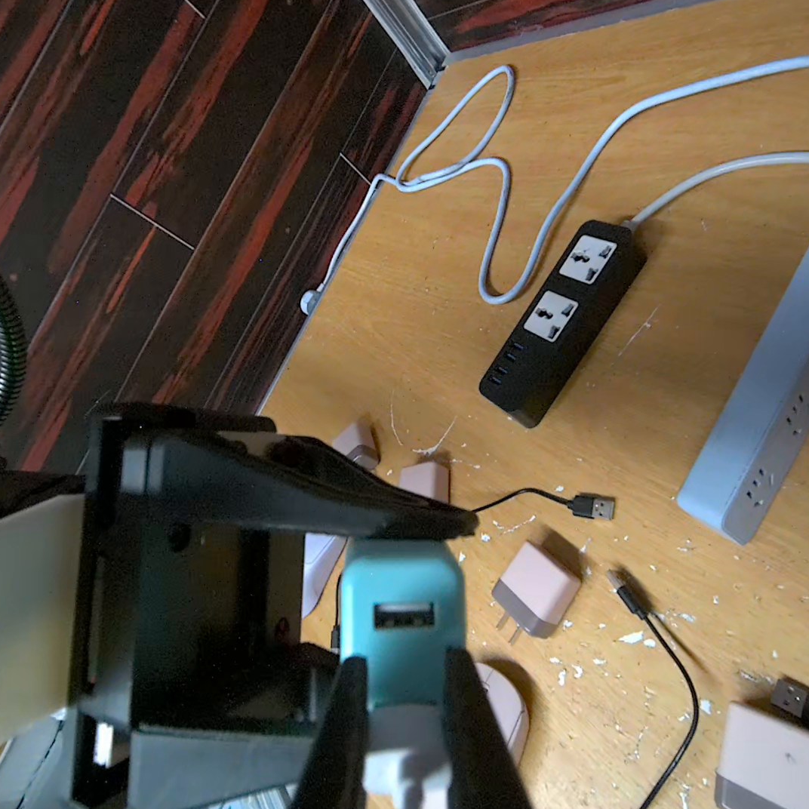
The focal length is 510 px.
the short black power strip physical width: 5.4cm
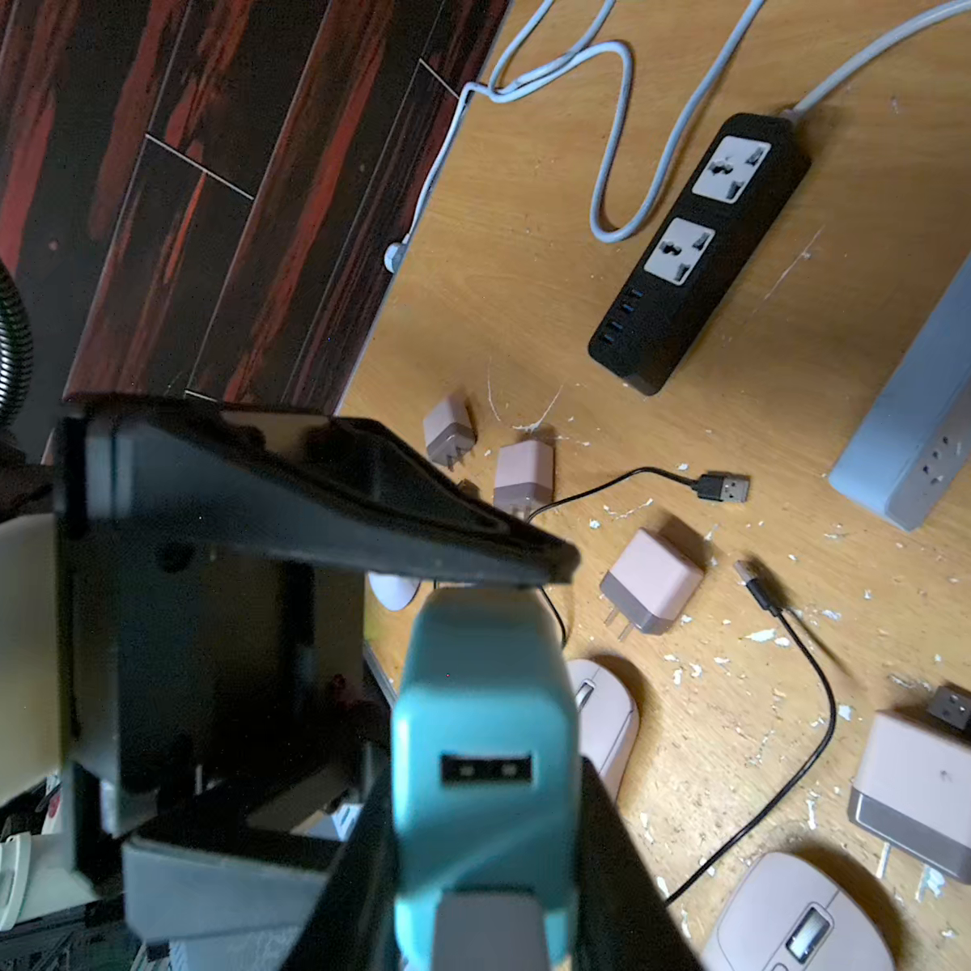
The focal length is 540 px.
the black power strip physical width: 5.4cm
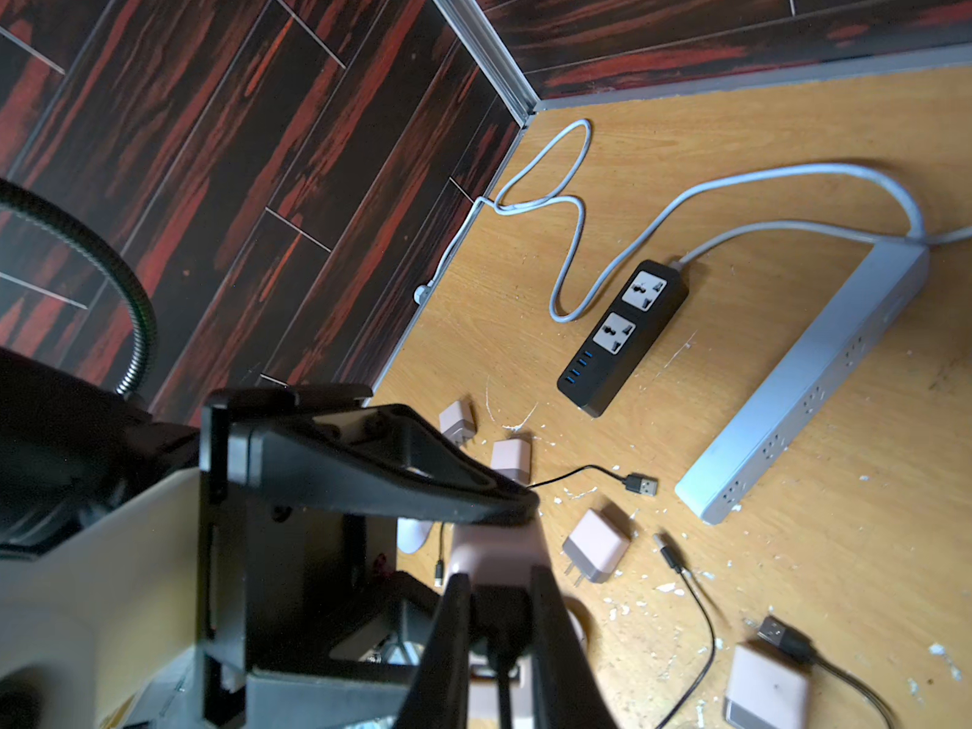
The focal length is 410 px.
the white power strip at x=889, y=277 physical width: 4.4cm
